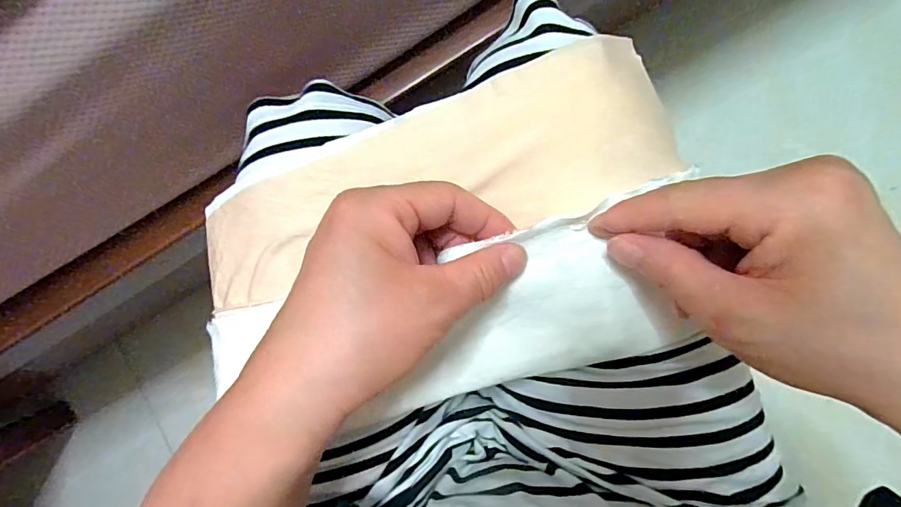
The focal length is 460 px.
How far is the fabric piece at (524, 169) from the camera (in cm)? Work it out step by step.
Opposite edges: (213, 299), (684, 174)
Actual size ~ 25.6 cm
Size in the image = sqrt((684 - 213)**2 + (299 - 174)**2) = 487 px
Depth = focal length * actual size / size in the image = 460 * 25.6 / 487 = 24.2 cm
